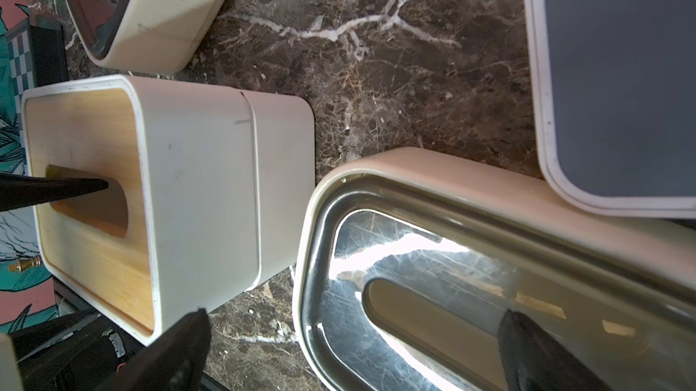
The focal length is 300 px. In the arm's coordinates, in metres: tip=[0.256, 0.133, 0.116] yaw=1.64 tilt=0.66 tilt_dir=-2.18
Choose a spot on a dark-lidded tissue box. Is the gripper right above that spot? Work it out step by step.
Dark-lidded tissue box: at (459, 252)
Going straight down, the gripper lands at: (401, 276)
Offset right in the image ≈ 0.024 m
Offset up in the image ≈ 0.015 m
Image right, in the arm's axes = (cos(yaw), sin(yaw)) = (cos(1.64), sin(1.64)) = (-0.069, 0.998)
Image up, in the arm's axes = (-sin(yaw), cos(yaw)) = (-0.998, -0.069)
Move = offset right * image right + offset up * image up = 0.024 * (-0.069, 0.998) + 0.015 * (-0.998, -0.069) = (-0.017, 0.023) m
New position = tip + move = (0.256, 0.133) + (-0.017, 0.023) = (0.239, 0.156) m
Distance to move = sqrt((-0.017)^2 + 0.023^2) = 0.029 m
Lined up (within 0.02 m)? 0.029 >= 0.02, so no
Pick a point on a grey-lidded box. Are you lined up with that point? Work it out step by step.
Grey-lidded box: at (664, 46)
Going straight down, the gripper lands at: (401, 276)
Offset right in the image ≈ 0.079 m
Offset up in the image ≈ 0.082 m
Image right, in the arm's axes = (cos(yaw), sin(yaw)) = (cos(1.64), sin(1.64)) = (-0.069, 0.998)
Image up, in the arm's axes = (-sin(yaw), cos(yaw)) = (-0.998, -0.069)
Move = offset right * image right + offset up * image up = 0.079 * (-0.069, 0.998) + 0.082 * (-0.998, -0.069) = (-0.087, 0.073) m
New position = tip + move = (0.256, 0.133) + (-0.087, 0.073) = (0.169, 0.206) m
Distance to move = sqrt((-0.087)^2 + 0.073^2) = 0.114 m
Lined up (within 0.02 m)? 0.114 >= 0.02, so no
